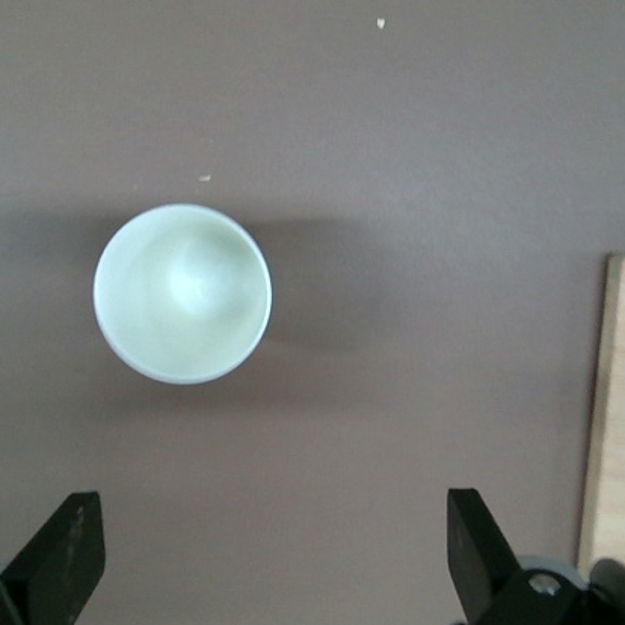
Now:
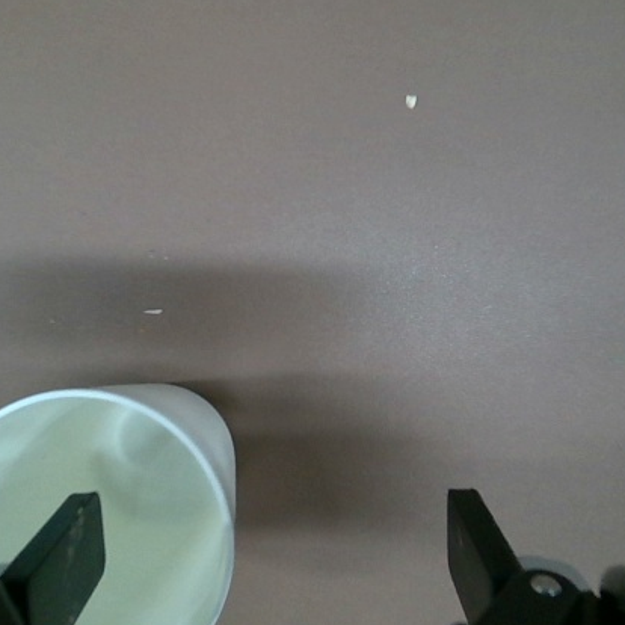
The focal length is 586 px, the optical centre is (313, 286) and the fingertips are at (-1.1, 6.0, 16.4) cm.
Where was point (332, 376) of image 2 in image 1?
[328, 218]
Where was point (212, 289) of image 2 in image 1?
[244, 160]
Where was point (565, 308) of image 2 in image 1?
[487, 169]
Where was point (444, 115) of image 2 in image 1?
[405, 32]
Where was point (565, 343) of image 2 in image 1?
[487, 193]
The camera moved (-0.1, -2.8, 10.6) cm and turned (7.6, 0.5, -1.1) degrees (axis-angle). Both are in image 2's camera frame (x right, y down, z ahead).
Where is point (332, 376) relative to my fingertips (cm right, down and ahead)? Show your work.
Match in image 1: (328, 218)
Lens distortion: small
Corrected for the turn = (328, 218) rotated by (-7.6, -0.5, 1.1) degrees = (323, 296)
Disparity in y = 296 - 376 = -80 px
Pixels from centre = 296 - 286 = 10 px
Depth = (focal length × move down - pixels from centre × move ahead) / disparity = (586 × (-2.8) - 10 × 10.6) / (-80) = (-1640.8 - 106) / (-80) = -1746.8 / (-80) = 21.8 cm
Right of the camera = (x - centre x) × depth / focal length = (332 - 313) × 21.8 / 586 = 0.7 cm
Down from the camera = (y - centre y) × depth / focal length = (376 - 286) × 21.8 / 586 = 3.3 cm
Offset = (right, down, depth) - fingertips = (0.7, 3.3, 21.8) - (-1.1, 6.0, 16.4) = (1.8, -2.7, 5.4) cm
Is that point where the fingertips would close? no
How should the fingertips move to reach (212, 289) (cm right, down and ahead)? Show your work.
Match in image 1: (244, 160)
Lens distortion: small
Corrected for the turn = (244, 160) rotated by (-7.6, -0.5, 1.1) degrees = (242, 238)
Disparity in y = 238 - 289 = -51 px
Pixels from centre = 238 - 286 = -48 px
Depth = (focal length × move down - pixels from centre × move ahead) / disparity = (586 × (-2.8) - (-48) × 10.6) / (-51) = (-1640.8 - (-508.8)) / (-51) = -1132 / (-51) = 22.2 cm
Right of the camera = (x - centre x) × depth / focal length = (212 - 313) × 22.2 / 586 = -3.8 cm
Down from the camera = (y - centre y) × depth / focal length = (289 - 286) × 22.2 / 586 = 0.1 cm
Offset = (right, down, depth) - fingertips = (-3.8, 0.1, 22.2) - (-1.1, 6.0, 16.4) = (-2.7, -5.9, 5.8) cm
Is that point where the fingertips would close? no
